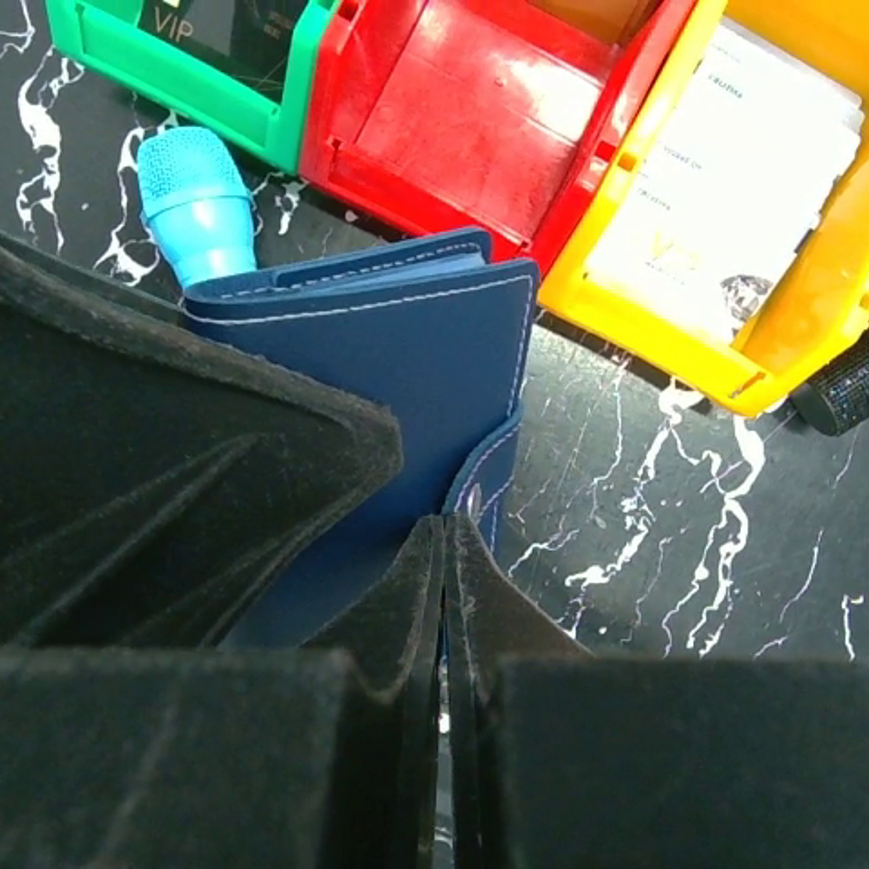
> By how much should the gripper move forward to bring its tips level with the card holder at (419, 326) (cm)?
1.9 cm more.
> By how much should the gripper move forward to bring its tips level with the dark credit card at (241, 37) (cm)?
28.3 cm more.
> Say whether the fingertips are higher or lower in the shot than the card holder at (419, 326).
In the shot, the fingertips appear lower than the card holder at (419, 326).
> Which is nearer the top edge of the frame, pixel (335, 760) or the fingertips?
The fingertips are nearer the top of the frame than pixel (335, 760).
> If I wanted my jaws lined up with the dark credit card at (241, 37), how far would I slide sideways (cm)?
That's 10.0 cm left.
